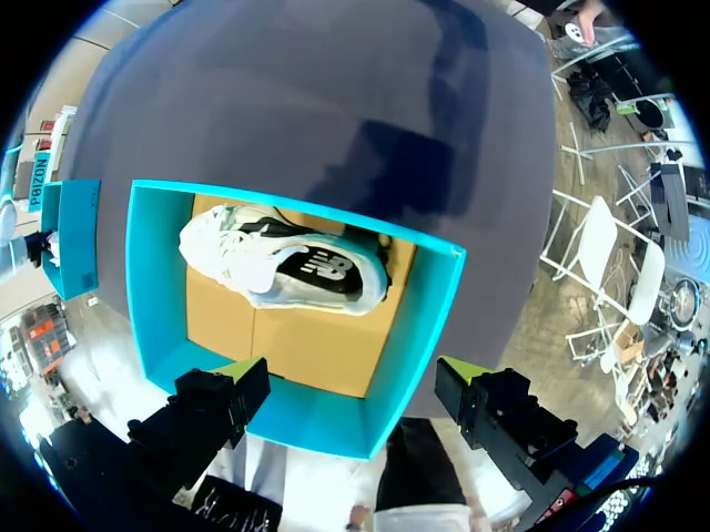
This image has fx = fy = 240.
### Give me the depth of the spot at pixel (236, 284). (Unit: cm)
Somewhere near 22.1 centimetres.

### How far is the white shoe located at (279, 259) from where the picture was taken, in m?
0.199 metres from the camera.

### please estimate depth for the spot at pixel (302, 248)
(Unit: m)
The camera is 0.222 metres from the spot at pixel (302, 248).

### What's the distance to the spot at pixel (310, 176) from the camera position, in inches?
The camera is 11.9 inches from the spot at pixel (310, 176).

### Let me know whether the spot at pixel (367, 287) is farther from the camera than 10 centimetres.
yes

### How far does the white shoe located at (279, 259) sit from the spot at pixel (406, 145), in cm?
I get 23.7 centimetres.

